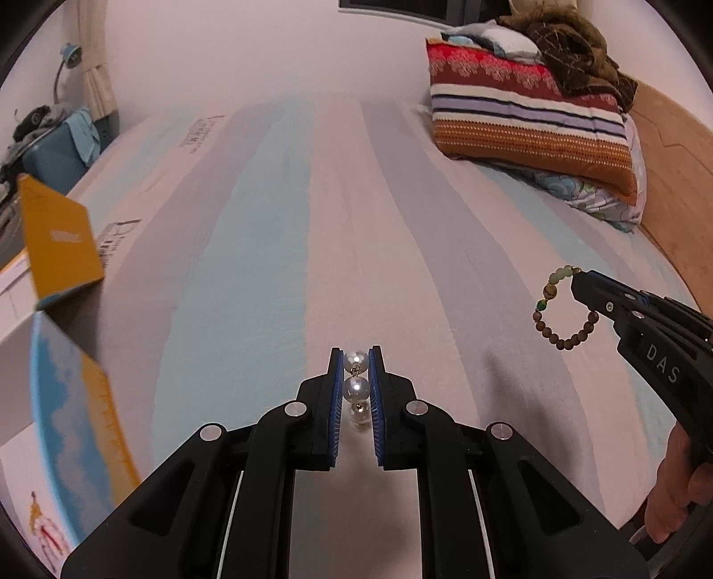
Can you tell me whether the surface at (156,433) or the surface at (397,307) is closer to the camera?
In the depth comparison of the surface at (156,433) and the surface at (397,307), the closer one is the surface at (156,433).
Can you tell me whether the surface at (176,347) or the surface at (141,228) is closer to the camera?
In the depth comparison of the surface at (176,347) and the surface at (141,228), the closer one is the surface at (176,347).
Can you tell me whether the surface at (182,405) or the surface at (239,333) is closer to the camera?
In the depth comparison of the surface at (182,405) and the surface at (239,333), the closer one is the surface at (182,405).
The surface at (553,416): more than 10 centimeters from the lens or not? Answer yes or no.
yes
In the actual world, the surface at (141,228) is how far from the surface at (397,307) in cm? Round it.
The surface at (141,228) and the surface at (397,307) are 44 centimeters apart.
The surface at (176,347) to the surface at (553,416), how far in cm? Round it.
The real-world distance between the surface at (176,347) and the surface at (553,416) is approximately 40 centimeters.
